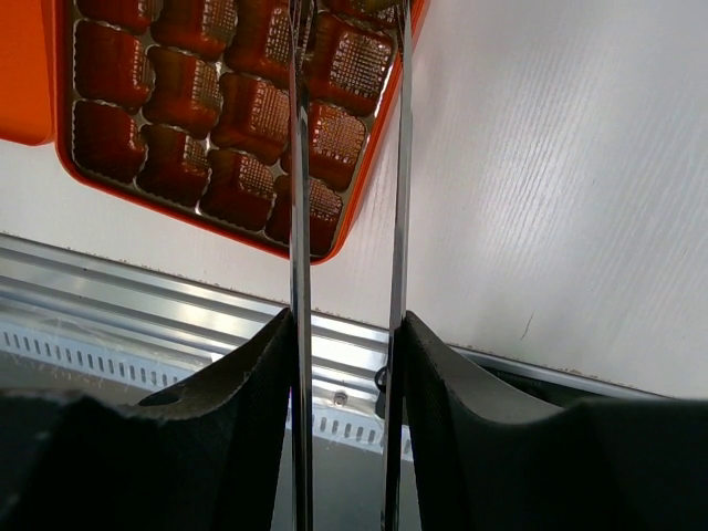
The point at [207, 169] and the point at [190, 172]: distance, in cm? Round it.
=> Straight line: 1 cm.
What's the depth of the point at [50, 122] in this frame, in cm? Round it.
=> Maybe 31 cm.
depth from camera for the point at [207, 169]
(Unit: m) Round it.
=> I'd estimate 0.28 m.
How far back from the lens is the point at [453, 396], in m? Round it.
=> 0.08 m or so.
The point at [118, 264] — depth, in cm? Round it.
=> Looks like 36 cm.
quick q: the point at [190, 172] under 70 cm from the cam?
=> Yes
